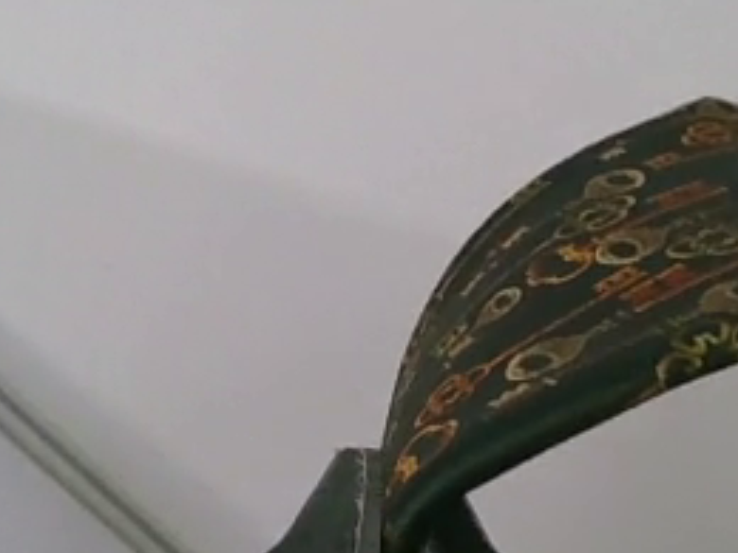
What's the camera's distance to the spot at column 319, row 381? Report lengths in inches. Reply in plain English.

Maybe 26.2 inches.

Say whether the spot at column 254, row 296 is located less than 10 inches from the camera that shot this.

no

From this vantage point, how far off is the spot at column 481, row 506? Report lengths in inches. Reply in plain English.

It's about 26.2 inches away.

Now determine: the spot at column 430, row 202 or the spot at column 268, row 520, which is farther from the camera? Reply in plain English.

The spot at column 268, row 520.

What's the camera's distance to the spot at column 464, row 174? Report lengths in inches. Reply in plain English.

It's 19.3 inches away.

What depth does the camera see the spot at column 611, row 129 at? Report lengths in inches. Reply in plain English.

It's roughly 17.2 inches from the lens.

Measure the spot at column 254, row 296 to the spot at column 319, row 381, straight line. Report lengths in inches. Reply in plain English.

It comes to 2.7 inches.

